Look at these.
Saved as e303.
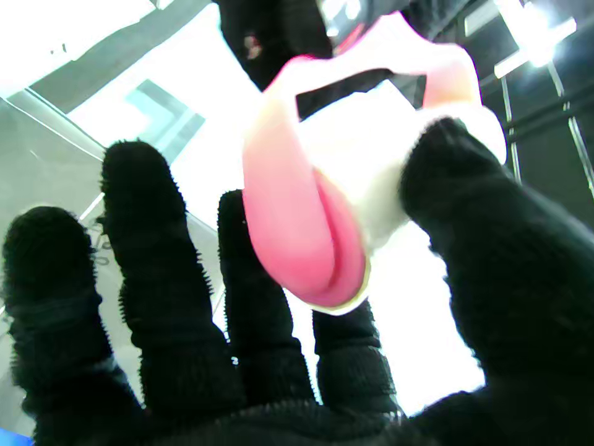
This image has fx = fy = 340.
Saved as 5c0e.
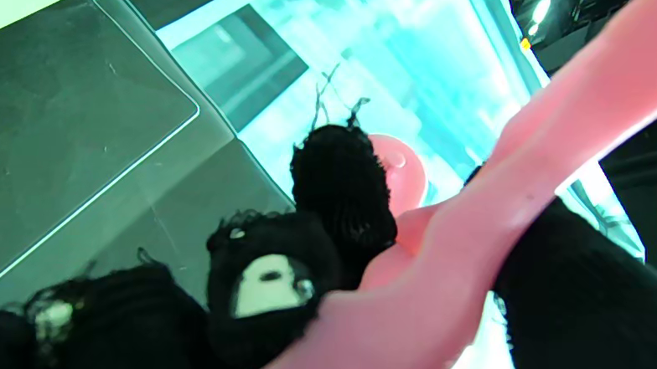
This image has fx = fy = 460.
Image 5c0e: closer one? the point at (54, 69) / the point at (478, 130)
The point at (54, 69)

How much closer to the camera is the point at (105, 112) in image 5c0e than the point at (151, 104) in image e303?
4.0 in

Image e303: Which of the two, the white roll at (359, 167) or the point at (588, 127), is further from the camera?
The point at (588, 127)

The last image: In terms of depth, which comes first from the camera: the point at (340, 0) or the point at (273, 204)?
The point at (273, 204)

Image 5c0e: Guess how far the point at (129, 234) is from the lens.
Approx. 17.3 in

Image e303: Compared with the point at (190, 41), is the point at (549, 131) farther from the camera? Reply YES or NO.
YES

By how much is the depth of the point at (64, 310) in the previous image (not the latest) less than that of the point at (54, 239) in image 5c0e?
12.5 in

